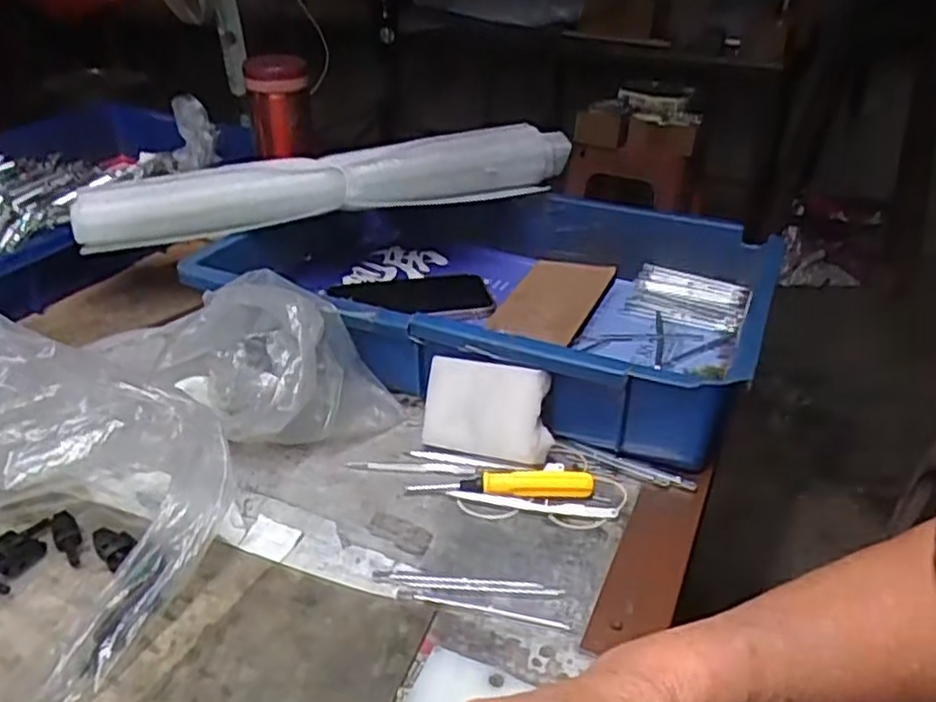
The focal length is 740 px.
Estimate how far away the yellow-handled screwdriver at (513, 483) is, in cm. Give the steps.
Opposite edges: (407, 487), (595, 487)
Real size across the view ≈ 11.9 cm
Size in the image = 595 - 407 = 188 px
Depth = focal length · real size / size in the image = 740 · 11.9 / 188 = 46.8 cm
